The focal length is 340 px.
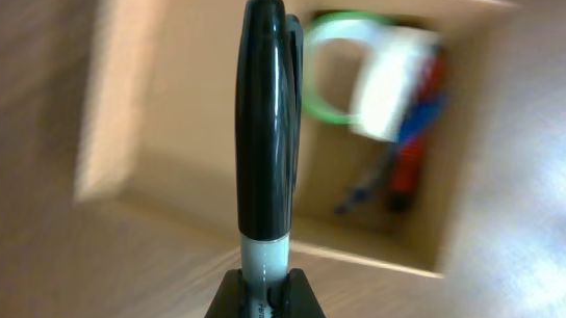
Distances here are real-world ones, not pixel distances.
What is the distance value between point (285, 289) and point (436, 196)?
0.763ft

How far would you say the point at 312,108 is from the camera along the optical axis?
0.311m

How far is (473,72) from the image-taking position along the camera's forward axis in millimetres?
266

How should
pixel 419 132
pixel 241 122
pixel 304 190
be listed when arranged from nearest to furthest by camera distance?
1. pixel 241 122
2. pixel 419 132
3. pixel 304 190

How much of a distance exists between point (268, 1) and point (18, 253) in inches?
15.89

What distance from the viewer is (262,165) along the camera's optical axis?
7.3 cm

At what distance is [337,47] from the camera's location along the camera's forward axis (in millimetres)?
326

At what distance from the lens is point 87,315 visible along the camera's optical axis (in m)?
0.340

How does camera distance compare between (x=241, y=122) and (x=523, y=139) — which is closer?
(x=241, y=122)

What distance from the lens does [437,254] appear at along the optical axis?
9.98 inches

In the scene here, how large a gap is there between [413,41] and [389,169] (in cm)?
11.8

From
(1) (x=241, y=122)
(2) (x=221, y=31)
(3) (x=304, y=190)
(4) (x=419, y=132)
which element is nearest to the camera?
(1) (x=241, y=122)

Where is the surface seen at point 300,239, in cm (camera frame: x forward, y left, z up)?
(25.5, -1.3, -6.1)

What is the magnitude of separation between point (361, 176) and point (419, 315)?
0.157 metres

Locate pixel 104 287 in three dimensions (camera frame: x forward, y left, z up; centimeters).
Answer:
(33.8, 18.6, -13.4)

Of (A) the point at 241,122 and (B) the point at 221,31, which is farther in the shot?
(B) the point at 221,31

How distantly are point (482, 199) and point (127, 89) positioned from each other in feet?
1.119

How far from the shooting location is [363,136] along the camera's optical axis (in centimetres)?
33.0

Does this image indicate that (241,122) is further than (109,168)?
No

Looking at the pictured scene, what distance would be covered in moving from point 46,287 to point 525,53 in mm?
533

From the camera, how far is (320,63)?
0.327 m

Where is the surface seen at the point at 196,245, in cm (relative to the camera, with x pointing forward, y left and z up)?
(33.6, 8.8, -8.8)

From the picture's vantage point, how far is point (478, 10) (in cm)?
24.1
